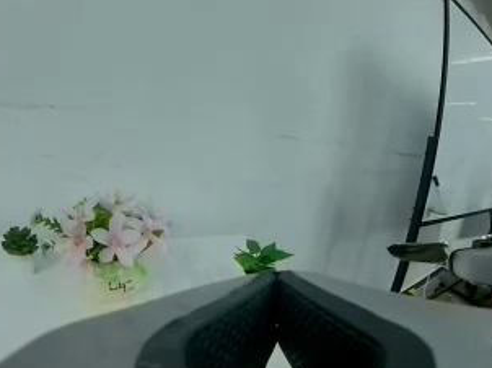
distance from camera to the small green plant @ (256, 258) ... 18.0 inches.
